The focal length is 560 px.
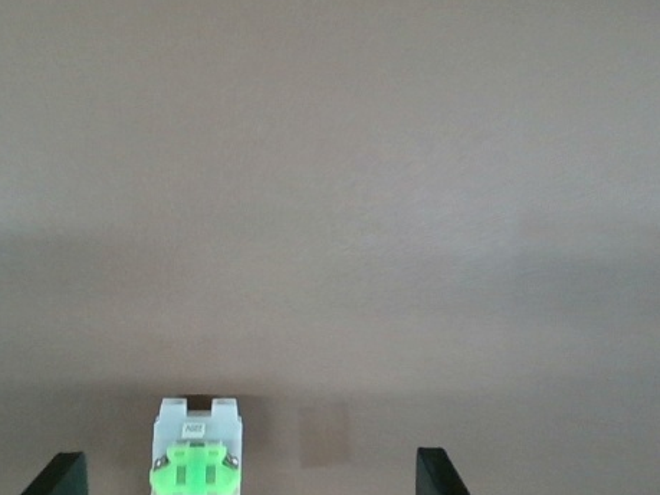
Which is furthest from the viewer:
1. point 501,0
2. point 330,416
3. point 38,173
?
point 501,0

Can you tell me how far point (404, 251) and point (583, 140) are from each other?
4.38 inches

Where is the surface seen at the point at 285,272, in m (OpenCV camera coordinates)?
(-0.021, 0.012, 0.258)

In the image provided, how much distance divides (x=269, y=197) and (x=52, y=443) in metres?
0.145

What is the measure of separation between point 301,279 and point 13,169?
5.33 inches

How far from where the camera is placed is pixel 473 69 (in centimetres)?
28.0

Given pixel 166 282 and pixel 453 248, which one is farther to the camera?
pixel 453 248

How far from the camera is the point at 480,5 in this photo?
28.1cm

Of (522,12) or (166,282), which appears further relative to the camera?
(522,12)

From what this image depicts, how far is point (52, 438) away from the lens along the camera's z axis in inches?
9.21

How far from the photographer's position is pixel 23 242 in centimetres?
23.1

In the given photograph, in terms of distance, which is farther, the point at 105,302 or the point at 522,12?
the point at 522,12

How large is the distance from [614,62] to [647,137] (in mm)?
43

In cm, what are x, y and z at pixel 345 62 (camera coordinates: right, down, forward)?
(0.7, -8.7, 26.5)

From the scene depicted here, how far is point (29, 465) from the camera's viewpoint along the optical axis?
0.760 feet

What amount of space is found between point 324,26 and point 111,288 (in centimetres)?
15.5

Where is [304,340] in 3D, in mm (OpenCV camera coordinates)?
(-12, 43, 260)

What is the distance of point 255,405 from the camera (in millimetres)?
255

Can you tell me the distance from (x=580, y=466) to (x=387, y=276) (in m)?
0.143

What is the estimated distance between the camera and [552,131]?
0.950 ft

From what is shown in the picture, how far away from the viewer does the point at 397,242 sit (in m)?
0.270

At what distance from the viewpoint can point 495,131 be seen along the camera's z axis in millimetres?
282

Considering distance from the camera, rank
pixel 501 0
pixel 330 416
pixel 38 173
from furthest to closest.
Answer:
1. pixel 501 0
2. pixel 330 416
3. pixel 38 173
